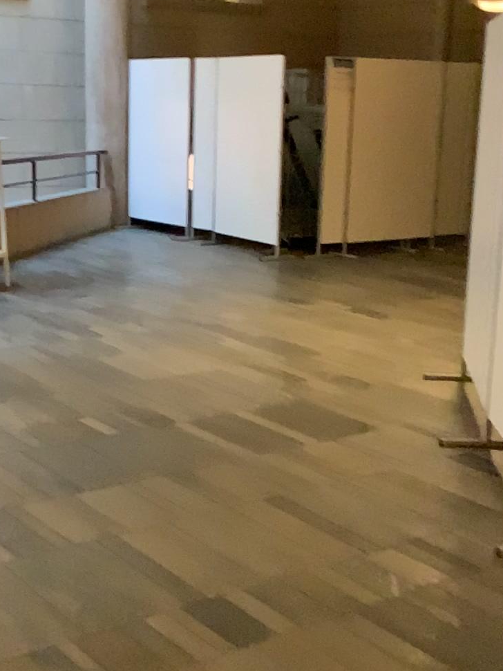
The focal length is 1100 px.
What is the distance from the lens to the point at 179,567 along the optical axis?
11.9 feet

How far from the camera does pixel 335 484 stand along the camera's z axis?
4445mm

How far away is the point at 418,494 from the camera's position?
4382 mm

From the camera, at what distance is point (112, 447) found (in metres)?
4.76
